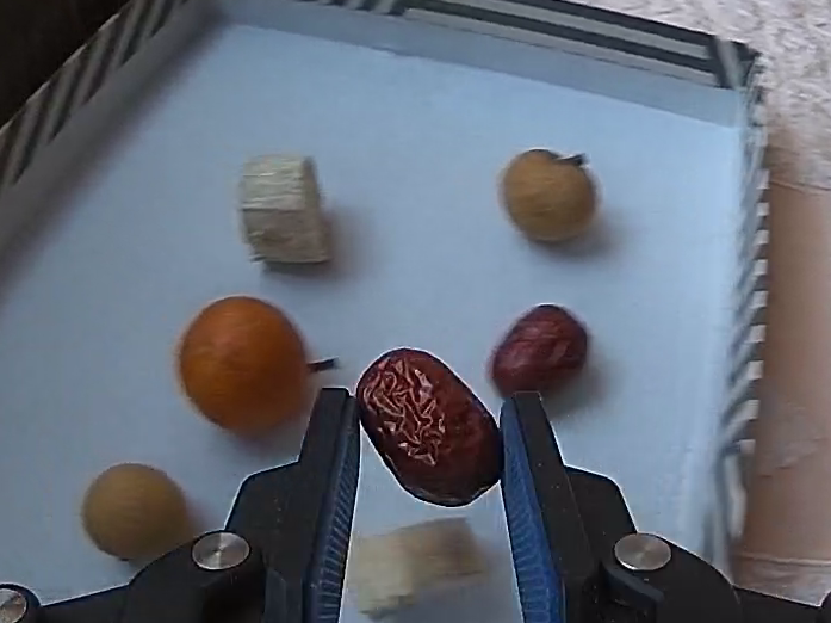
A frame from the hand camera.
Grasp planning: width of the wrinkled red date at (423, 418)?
~1.8 cm
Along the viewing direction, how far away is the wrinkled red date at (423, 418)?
~11.5 cm
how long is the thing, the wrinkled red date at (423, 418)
~2.8 cm
